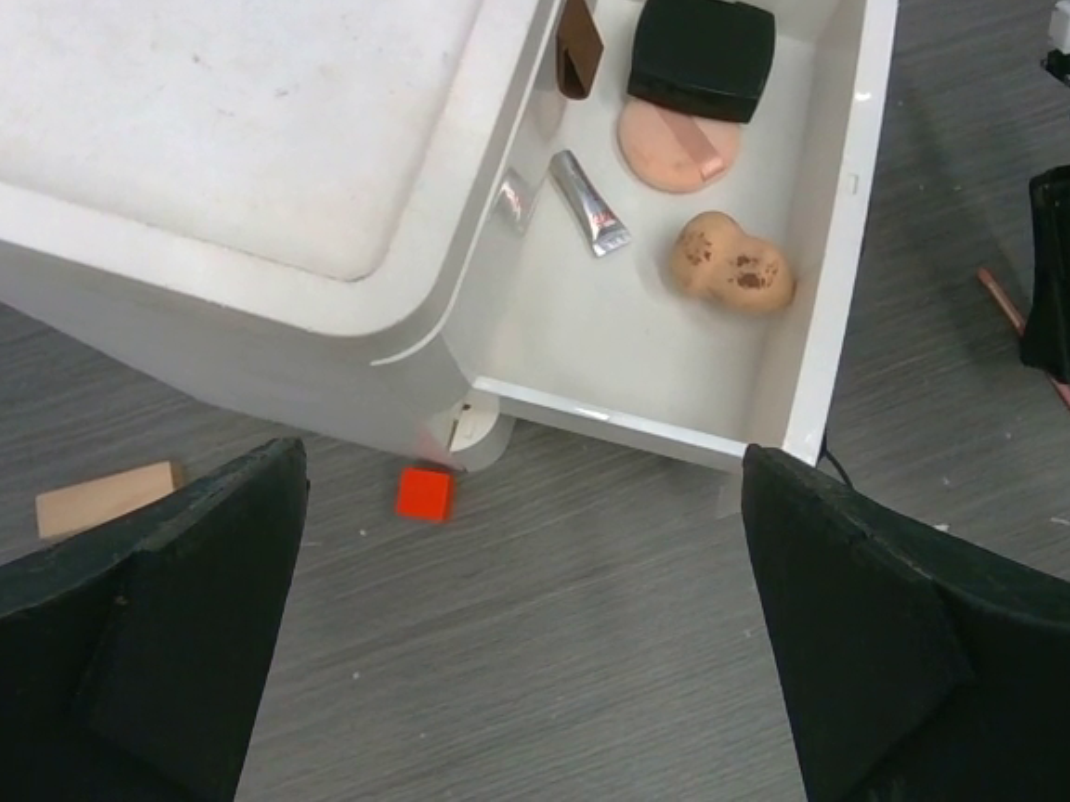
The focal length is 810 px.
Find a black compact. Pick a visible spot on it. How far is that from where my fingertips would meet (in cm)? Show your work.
Where the fingertips would meet: pixel (521, 457), depth ≈ 14.9 cm
Black compact: pixel (701, 36), depth ≈ 38.1 cm
Forward = object depth - fingertip depth = 38.1 - 14.9 = 23.2 cm
Right of the fingertips ≈ 8.2 cm
Down from the fingertips ≈ -17.3 cm
Total distance = √(forward² + right² + down²) = √(23.2² + 8.2² + (-17.3)²) = 30.1 cm
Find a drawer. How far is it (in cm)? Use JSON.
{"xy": [613, 361], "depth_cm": 36.9}
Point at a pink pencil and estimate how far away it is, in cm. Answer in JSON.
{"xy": [985, 277], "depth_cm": 45.9}
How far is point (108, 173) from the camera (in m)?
0.229
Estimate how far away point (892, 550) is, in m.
0.091
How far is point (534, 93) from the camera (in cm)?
25.1
